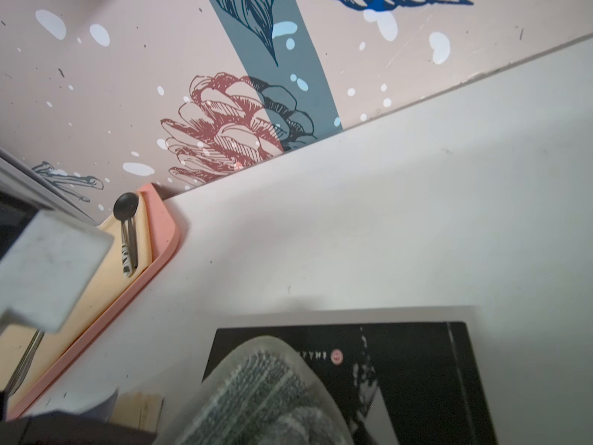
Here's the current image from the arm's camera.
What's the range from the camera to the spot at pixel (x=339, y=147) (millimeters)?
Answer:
288 millimeters
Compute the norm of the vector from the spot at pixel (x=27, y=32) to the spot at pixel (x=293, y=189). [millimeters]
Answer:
375 millimeters
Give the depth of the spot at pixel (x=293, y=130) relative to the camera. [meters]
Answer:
0.329 meters
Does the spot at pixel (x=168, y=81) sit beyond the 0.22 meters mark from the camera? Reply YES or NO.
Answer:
YES
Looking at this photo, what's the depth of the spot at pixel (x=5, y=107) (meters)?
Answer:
0.363 meters
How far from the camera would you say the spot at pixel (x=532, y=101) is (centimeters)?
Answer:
20.9 centimeters
